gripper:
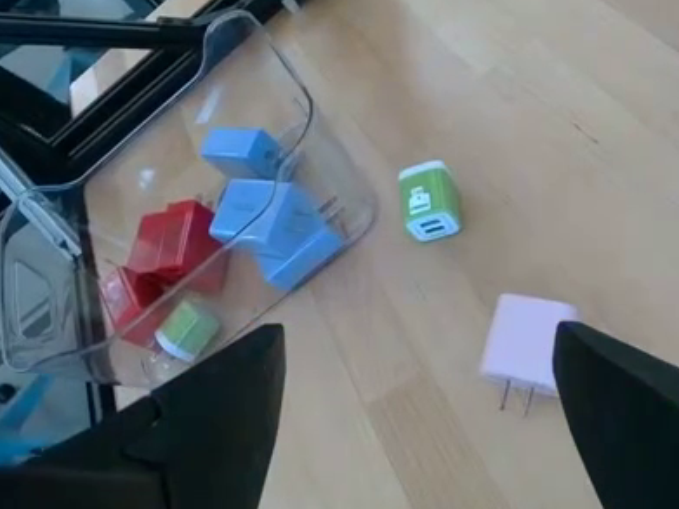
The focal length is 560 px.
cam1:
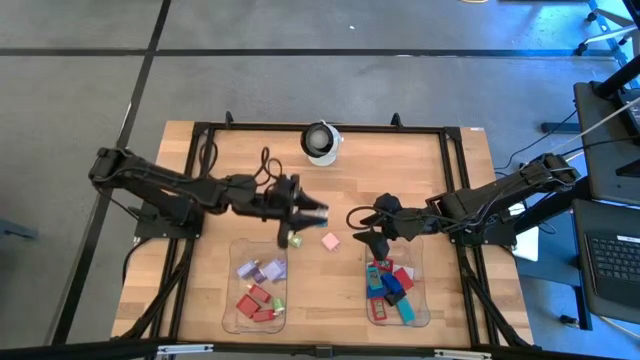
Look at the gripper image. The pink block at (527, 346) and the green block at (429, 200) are 0.109 m apart.
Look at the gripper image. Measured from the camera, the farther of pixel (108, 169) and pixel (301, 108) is pixel (108, 169).
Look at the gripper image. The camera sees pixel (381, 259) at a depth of 0.383 m.
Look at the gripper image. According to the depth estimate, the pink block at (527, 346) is 0.283 m from the camera.
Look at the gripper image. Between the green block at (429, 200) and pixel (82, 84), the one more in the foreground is the green block at (429, 200).
